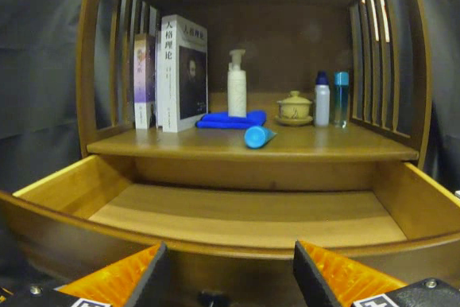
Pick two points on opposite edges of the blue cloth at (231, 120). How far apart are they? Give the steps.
Real size ~ 14.6 cm
Edges: (197, 122), (265, 119)
Apparent size = sqrt((265 - 197)**2 + (122 - 119)**2) = 68 px
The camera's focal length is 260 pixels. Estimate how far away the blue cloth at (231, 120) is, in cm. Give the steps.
Distance from the camera = focal length * real size / apparent size = 260 * 14.6 / 68 = 55.8 cm
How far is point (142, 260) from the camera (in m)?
0.126
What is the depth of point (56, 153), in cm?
83.5
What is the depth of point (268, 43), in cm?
64.5
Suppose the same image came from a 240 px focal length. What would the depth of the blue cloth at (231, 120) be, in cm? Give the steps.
Distance from the camera = focal length * real size / apparent size = 240 * 14.6 / 68 = 51.5 cm
